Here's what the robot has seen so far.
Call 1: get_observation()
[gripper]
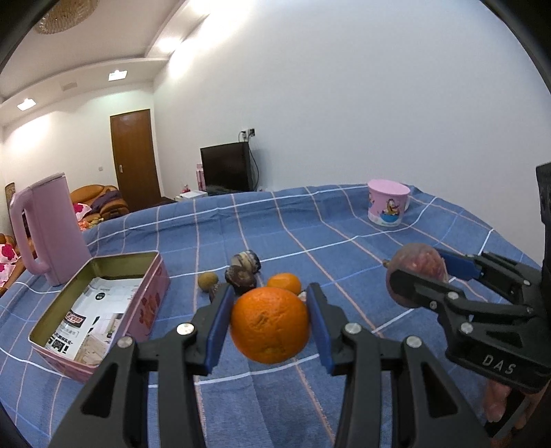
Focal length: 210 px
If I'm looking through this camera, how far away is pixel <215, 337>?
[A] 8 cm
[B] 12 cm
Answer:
[A] 8 cm
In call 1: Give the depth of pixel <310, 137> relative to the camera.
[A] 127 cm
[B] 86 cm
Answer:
[A] 127 cm
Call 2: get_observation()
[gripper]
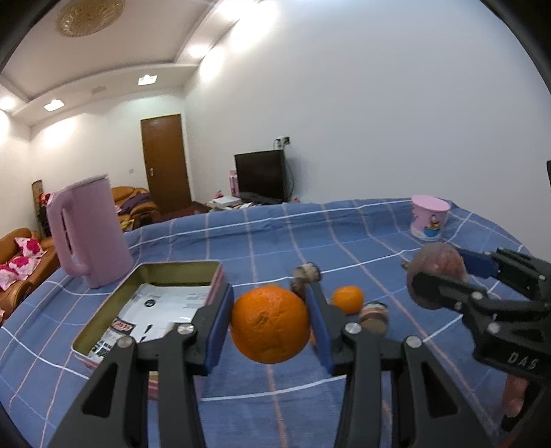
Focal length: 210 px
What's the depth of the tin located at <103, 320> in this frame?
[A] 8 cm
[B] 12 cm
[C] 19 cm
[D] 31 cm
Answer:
[C] 19 cm
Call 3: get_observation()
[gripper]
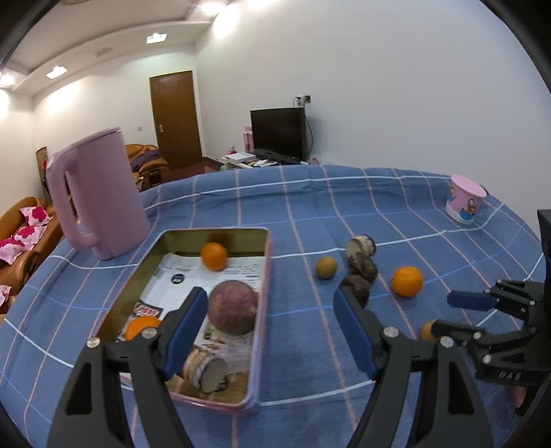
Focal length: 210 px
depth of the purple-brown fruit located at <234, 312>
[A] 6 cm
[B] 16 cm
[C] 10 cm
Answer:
[B] 16 cm
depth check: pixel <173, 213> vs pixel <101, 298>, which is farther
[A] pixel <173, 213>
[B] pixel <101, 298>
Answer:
[A] pixel <173, 213>
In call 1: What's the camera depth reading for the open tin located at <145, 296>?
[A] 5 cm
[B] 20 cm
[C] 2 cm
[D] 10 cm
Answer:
[B] 20 cm
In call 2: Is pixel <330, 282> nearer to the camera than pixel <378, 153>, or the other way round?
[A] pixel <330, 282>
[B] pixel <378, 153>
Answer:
[A] pixel <330, 282>
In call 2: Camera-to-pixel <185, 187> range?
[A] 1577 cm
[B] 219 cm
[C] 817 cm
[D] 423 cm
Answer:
[D] 423 cm
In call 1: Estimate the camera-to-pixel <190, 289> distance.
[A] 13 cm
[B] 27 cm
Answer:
[B] 27 cm
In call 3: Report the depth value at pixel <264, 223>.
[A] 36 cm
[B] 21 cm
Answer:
[A] 36 cm
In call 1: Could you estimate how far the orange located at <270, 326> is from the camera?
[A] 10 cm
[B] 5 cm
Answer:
[A] 10 cm
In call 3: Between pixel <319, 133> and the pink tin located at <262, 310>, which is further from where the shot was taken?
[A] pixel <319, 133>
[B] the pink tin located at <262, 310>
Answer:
[A] pixel <319, 133>
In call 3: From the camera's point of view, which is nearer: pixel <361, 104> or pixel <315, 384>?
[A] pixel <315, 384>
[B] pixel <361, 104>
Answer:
[A] pixel <315, 384>
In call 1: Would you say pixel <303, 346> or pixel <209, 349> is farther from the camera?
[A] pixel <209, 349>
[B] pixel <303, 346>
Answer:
[B] pixel <303, 346>
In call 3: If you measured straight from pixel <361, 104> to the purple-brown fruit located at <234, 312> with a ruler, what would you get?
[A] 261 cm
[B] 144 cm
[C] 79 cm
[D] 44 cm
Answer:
[B] 144 cm
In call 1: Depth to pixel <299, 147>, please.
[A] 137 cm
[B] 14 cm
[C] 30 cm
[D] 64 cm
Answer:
[A] 137 cm
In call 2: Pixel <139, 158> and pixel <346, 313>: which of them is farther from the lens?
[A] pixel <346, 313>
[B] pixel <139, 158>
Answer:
[B] pixel <139, 158>
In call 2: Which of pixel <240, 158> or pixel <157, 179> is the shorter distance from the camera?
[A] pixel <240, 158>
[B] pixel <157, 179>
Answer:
[A] pixel <240, 158>
